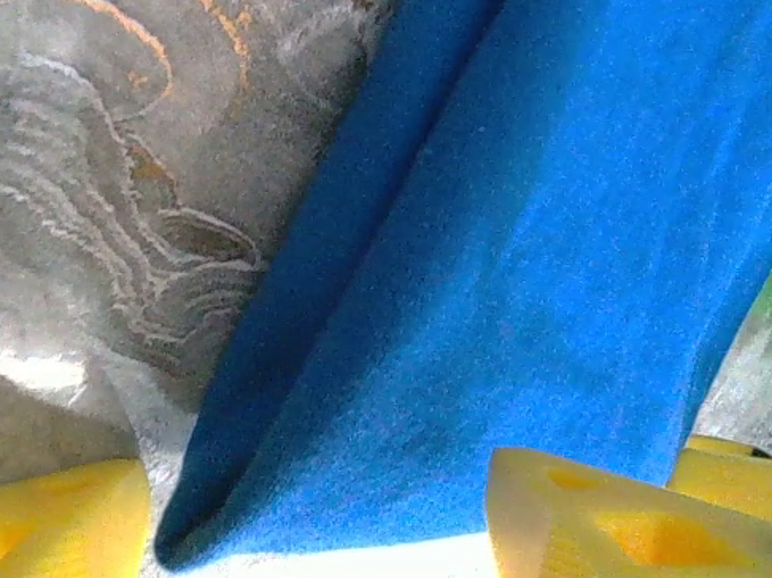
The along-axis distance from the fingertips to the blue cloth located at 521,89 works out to 0.009 meters.
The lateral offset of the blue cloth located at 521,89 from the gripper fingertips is 0.025 meters right.
